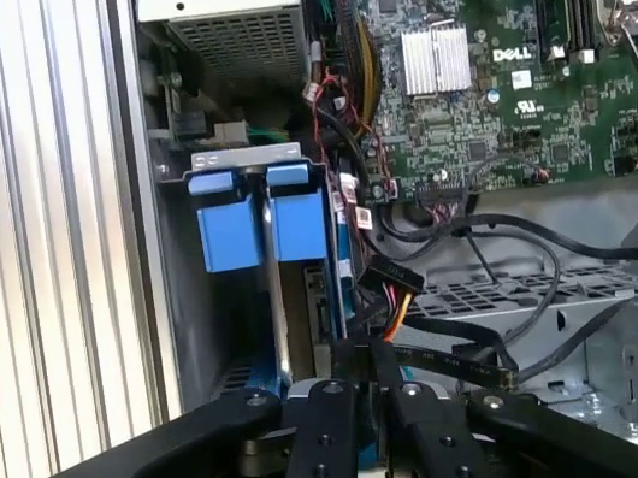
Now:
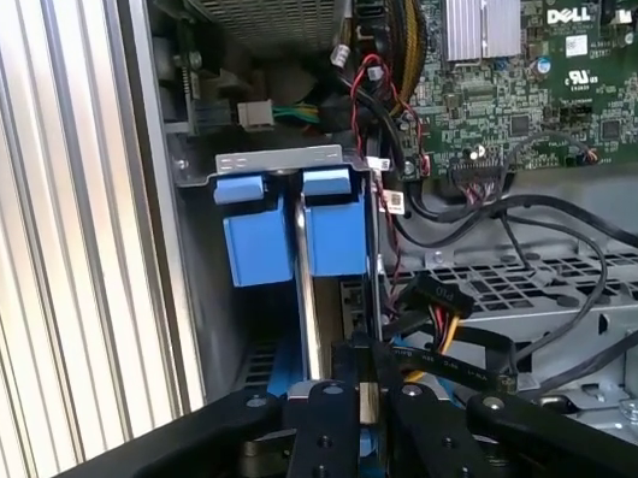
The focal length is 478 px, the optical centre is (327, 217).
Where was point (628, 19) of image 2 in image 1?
[562, 54]
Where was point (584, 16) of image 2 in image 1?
[525, 54]
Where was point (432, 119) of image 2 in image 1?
[397, 147]
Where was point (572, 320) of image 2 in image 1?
[531, 317]
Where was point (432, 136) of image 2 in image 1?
[398, 162]
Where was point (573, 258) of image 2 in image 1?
[539, 274]
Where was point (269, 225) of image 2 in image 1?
[238, 215]
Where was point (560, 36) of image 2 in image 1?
[506, 72]
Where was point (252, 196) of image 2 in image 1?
[222, 187]
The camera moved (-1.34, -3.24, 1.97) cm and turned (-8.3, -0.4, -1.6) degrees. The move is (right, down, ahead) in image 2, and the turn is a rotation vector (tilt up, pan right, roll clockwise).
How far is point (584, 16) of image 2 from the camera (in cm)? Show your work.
Match in image 1: (525, 54)
Lens distortion: small
Corrected for the turn = (525, 54) rotated by (8.3, 0.4, 1.6) degrees = (547, -22)
Parallax in y = -22 − 16 = -38 px
Pixels from centre = -22 − 217 = -239 px
Depth = (focal length × move down − pixels from centre × move ahead) / parallax = (478 × (-3.24) − (-239) × 1.97) / (-38) = (-1548.72 − (-470.83)) / (-38) = -1077.89 / (-38) = 28.4 cm
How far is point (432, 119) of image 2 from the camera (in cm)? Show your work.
Match in image 1: (397, 147)
Lens distortion: small
Corrected for the turn = (397, 147) rotated by (8.3, 0.4, 1.6) degrees = (406, 76)
Parallax in y = 76 − 119 = -43 px
Pixels from centre = 76 − 217 = -141 px
Depth = (focal length × move down − pixels from centre × move ahead) / parallax = (478 × (-3.24) − (-141) × 1.97) / (-43) = (-1548.72 − (-277.77)) / (-43) = -1270.95 / (-43) = 29.6 cm
